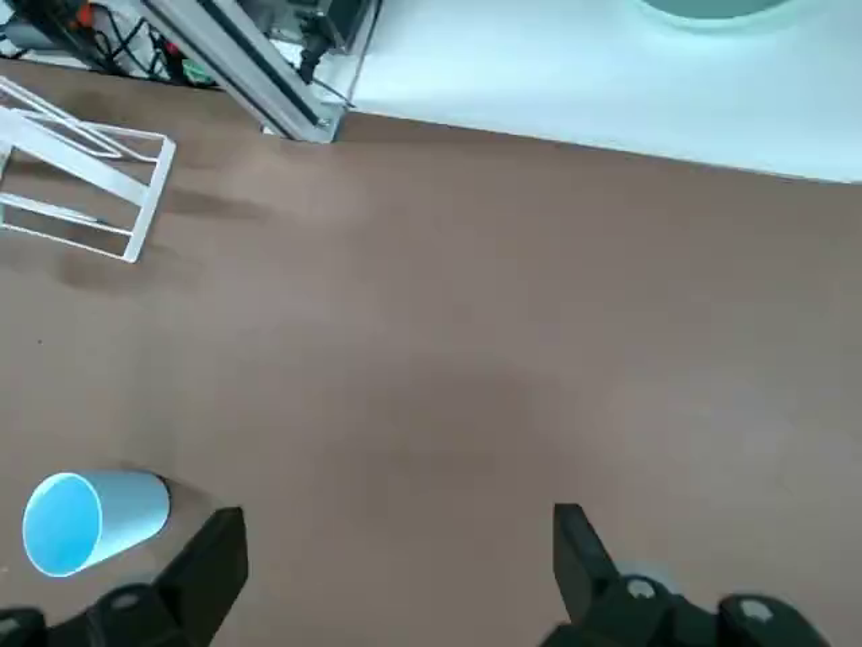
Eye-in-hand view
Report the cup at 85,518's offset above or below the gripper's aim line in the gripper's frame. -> 144 mm down
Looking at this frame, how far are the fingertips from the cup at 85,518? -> 426 mm
